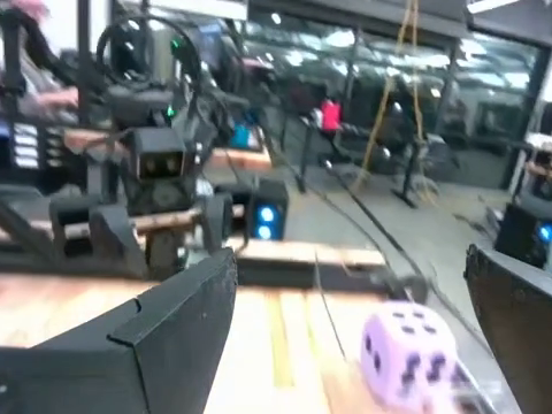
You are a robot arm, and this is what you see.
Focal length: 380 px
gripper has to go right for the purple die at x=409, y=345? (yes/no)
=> Yes.
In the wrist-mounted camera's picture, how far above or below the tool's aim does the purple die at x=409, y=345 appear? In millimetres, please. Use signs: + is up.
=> -203
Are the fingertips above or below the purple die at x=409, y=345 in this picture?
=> Above.
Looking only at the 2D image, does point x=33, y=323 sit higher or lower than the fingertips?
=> Lower.
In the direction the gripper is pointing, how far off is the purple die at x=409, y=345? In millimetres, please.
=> 203
